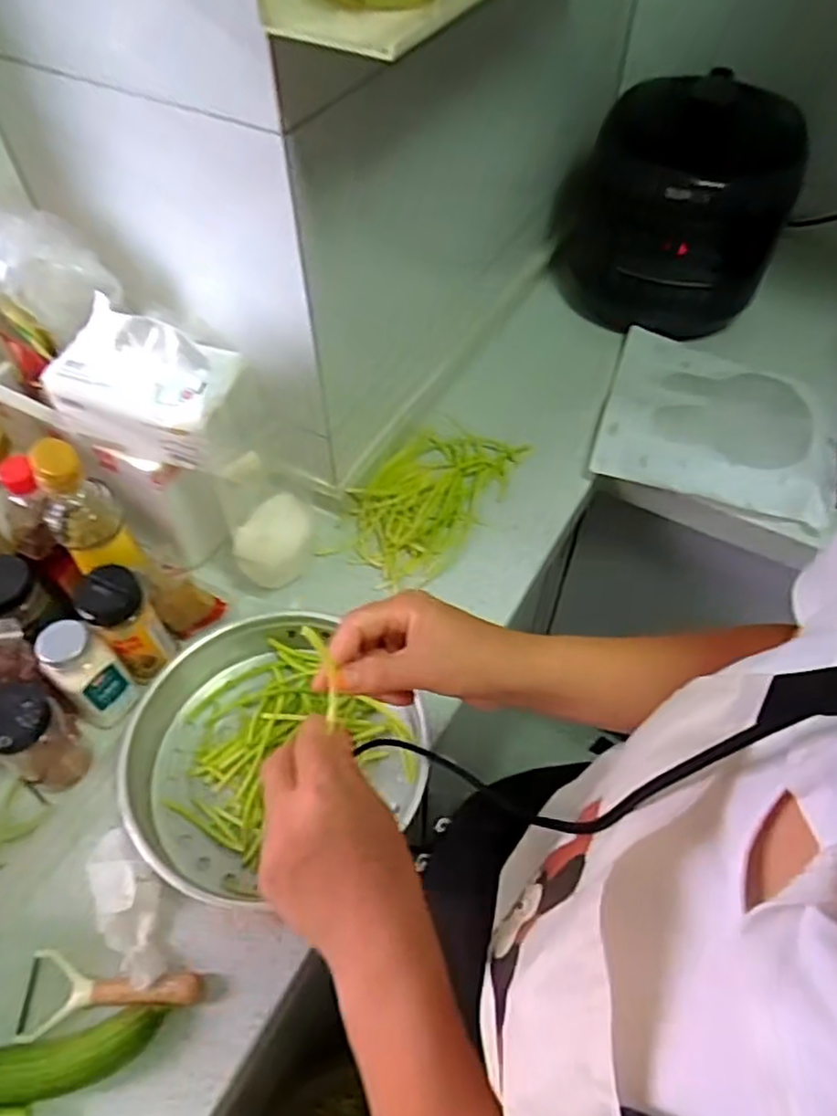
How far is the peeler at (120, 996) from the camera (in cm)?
53.2
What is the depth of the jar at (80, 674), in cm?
64.0
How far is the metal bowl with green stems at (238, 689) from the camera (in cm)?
63.0
